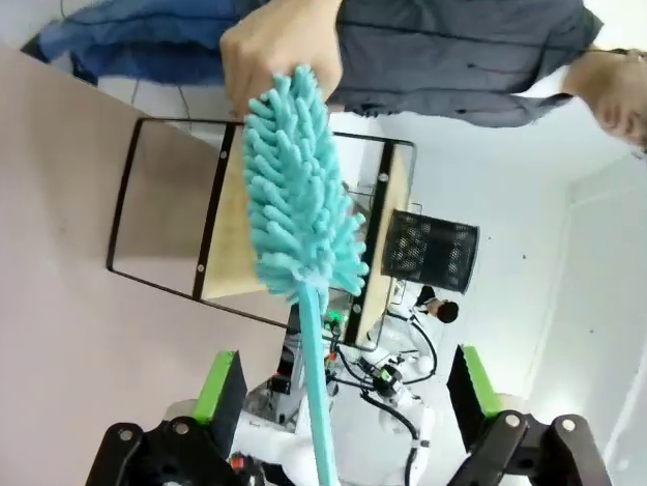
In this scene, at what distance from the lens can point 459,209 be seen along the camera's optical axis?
3.41 metres

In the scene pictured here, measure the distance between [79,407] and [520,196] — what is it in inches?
142.86

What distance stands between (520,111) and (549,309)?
3163mm

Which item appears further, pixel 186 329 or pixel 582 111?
pixel 582 111

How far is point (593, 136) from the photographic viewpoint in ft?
6.61

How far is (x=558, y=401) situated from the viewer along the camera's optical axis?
2379mm

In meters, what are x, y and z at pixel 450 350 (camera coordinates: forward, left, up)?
(3.358, -1.222, -1.031)

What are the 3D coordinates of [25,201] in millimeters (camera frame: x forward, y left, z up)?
(305, 315, 45)

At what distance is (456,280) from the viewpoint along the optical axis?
1.336 feet

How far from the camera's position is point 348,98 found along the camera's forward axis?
0.68 m

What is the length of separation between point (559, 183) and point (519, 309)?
49.98 inches

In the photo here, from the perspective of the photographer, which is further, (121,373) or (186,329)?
(186,329)

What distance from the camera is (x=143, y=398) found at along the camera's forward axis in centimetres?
55.6

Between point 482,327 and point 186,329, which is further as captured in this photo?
point 482,327

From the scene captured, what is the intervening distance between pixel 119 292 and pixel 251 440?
28.95 inches

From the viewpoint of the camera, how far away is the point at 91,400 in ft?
1.43

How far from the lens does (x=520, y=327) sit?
10.349 feet

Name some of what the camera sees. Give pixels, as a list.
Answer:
- thin handle (319, 409)
